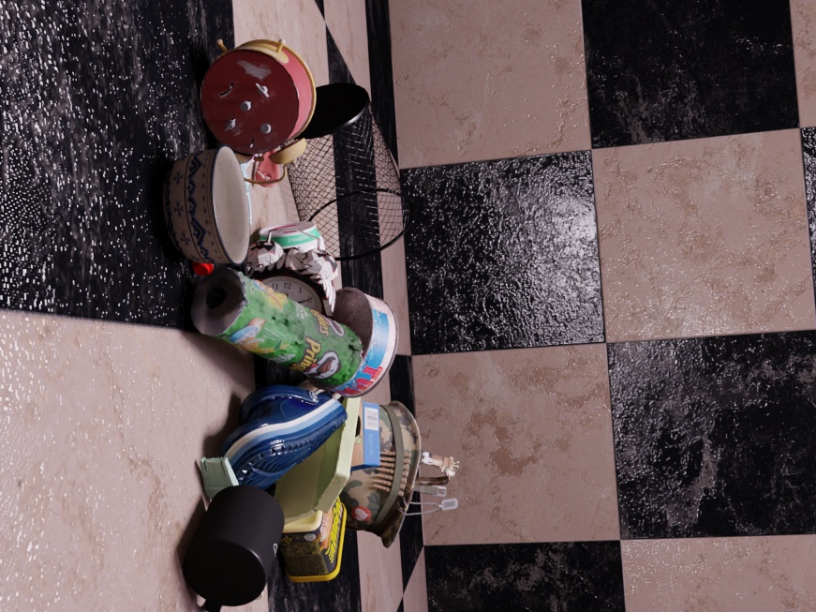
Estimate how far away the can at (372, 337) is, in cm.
105.6
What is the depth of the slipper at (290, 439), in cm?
97.9
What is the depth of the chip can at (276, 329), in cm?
92.2
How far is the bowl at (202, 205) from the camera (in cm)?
82.5
